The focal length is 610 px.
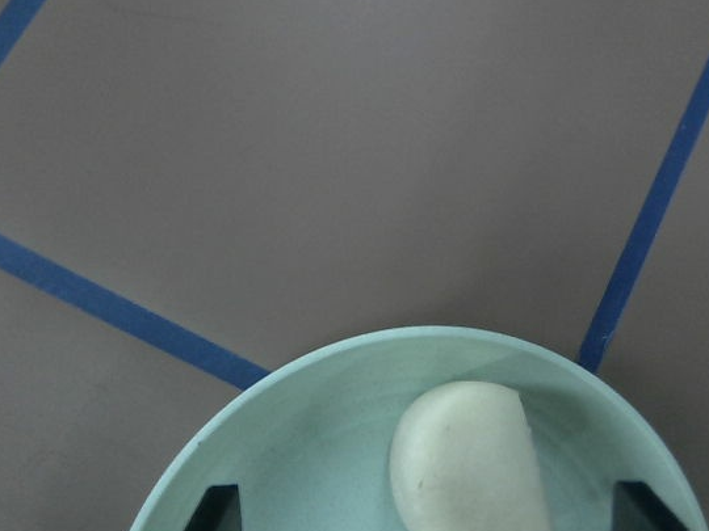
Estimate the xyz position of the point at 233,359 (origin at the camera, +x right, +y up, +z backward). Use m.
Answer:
(-0.042, -0.033, -0.211)

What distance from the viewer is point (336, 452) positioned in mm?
205

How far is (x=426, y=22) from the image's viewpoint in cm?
23.7

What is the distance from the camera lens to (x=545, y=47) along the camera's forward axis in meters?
0.24

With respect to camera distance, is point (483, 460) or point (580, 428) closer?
point (483, 460)

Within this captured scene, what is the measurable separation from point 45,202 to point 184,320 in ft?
0.20

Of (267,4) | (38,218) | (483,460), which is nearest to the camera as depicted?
(483,460)

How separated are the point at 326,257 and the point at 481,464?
88mm

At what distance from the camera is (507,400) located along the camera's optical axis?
0.641ft

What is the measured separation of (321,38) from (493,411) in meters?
0.15

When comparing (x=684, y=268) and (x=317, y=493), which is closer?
(x=317, y=493)

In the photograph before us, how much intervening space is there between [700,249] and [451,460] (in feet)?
0.46

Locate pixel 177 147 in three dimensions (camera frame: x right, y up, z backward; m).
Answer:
(-0.062, 0.042, -0.217)

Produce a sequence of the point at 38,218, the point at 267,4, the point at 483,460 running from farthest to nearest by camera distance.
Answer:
the point at 267,4 > the point at 38,218 > the point at 483,460

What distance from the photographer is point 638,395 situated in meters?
0.23

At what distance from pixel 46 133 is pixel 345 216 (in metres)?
0.11

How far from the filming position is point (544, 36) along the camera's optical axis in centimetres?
24.3

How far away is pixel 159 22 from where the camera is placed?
0.22 metres

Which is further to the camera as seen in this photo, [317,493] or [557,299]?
[557,299]

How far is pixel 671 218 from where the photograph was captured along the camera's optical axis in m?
0.24

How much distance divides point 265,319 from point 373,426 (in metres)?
0.05

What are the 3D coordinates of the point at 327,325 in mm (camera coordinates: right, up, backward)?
(-10, -22, -217)

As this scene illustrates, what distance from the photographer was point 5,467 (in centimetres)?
19.8
